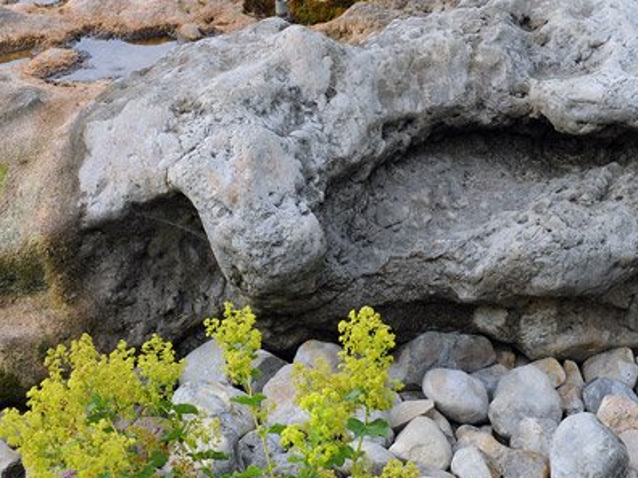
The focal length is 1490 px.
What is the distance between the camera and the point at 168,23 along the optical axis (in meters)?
5.31

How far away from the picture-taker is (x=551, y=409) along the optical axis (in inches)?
176

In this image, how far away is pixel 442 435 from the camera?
4327mm

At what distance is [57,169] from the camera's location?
4.51m

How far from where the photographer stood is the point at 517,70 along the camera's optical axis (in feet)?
14.9

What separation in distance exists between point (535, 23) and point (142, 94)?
4.27 ft

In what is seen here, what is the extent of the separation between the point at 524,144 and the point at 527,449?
3.33ft

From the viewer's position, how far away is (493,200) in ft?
15.0

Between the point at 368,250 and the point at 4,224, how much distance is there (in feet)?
3.68

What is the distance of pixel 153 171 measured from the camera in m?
4.27

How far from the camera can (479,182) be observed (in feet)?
15.3

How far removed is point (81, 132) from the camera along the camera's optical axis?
178 inches

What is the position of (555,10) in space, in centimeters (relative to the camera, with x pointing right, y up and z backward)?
(76, 74, -479)

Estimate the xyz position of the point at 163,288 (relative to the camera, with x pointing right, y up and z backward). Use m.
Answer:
(-0.48, -0.16, -4.61)

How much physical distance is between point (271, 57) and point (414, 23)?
0.53 meters

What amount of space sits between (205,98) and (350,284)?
0.69 m

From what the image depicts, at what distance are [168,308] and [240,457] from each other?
64 centimetres

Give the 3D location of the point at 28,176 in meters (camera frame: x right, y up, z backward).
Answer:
(-0.90, 0.19, -4.58)
